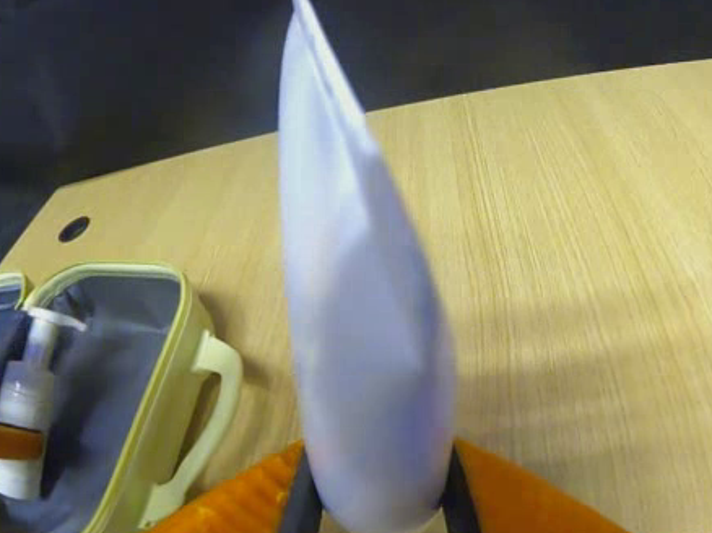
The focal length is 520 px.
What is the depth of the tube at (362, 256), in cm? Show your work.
True size ≈ 3.0 cm
Edges: (281, 267), (423, 249)
Size in the image = √((423 − 281)² + (267 − 249)²) = 143 px
Depth = focal length × true size ÷ size in the image = 520 × 3.0 ÷ 143 = 10.9 cm
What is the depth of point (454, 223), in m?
0.458
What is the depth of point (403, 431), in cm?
10.5
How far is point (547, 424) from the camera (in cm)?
29.3
